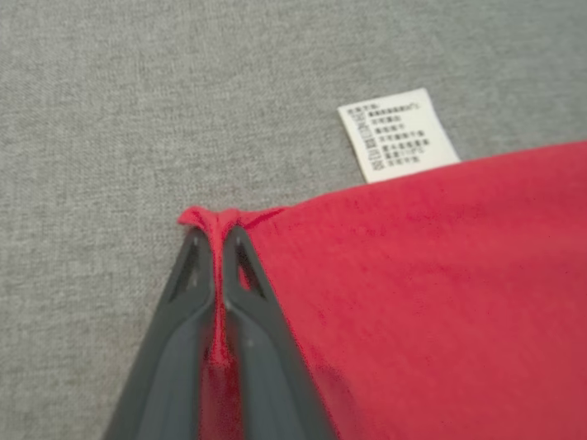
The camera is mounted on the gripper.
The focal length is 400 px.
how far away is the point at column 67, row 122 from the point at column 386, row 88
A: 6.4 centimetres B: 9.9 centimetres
B: 9.9 centimetres
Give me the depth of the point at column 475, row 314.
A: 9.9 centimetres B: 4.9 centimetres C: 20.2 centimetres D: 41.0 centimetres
A: 9.9 centimetres
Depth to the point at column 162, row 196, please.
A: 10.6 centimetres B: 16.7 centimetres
A: 10.6 centimetres
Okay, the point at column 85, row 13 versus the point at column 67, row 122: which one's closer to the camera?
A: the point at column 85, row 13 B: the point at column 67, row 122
B: the point at column 67, row 122
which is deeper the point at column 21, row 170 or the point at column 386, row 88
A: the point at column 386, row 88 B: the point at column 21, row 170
A: the point at column 386, row 88
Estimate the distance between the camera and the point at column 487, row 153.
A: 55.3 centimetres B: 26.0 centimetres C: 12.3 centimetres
C: 12.3 centimetres
